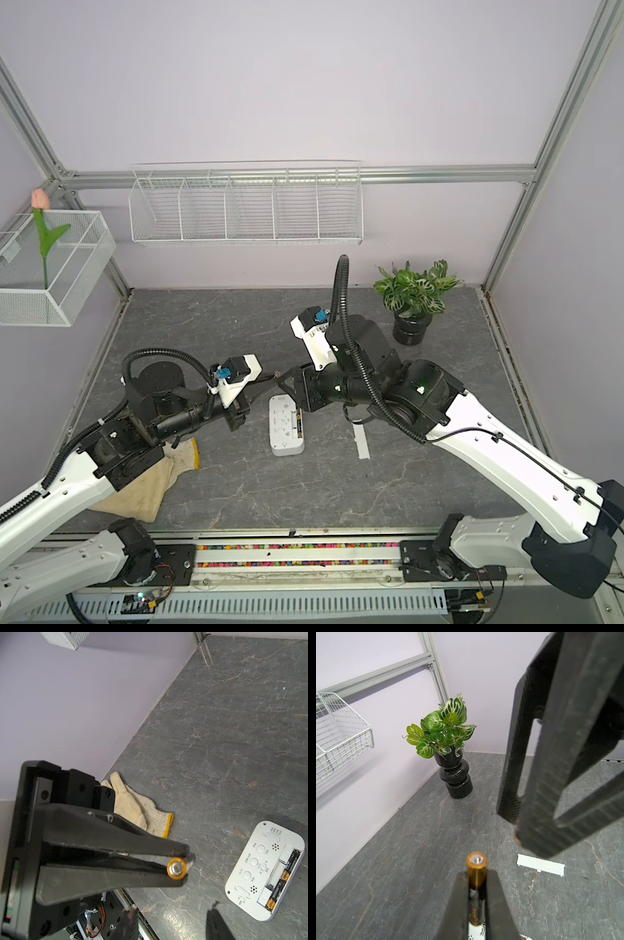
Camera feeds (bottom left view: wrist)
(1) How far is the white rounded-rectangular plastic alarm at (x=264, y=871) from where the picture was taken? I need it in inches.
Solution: 13.0 inches
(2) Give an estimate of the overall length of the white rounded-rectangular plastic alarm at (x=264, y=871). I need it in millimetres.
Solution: 136 millimetres
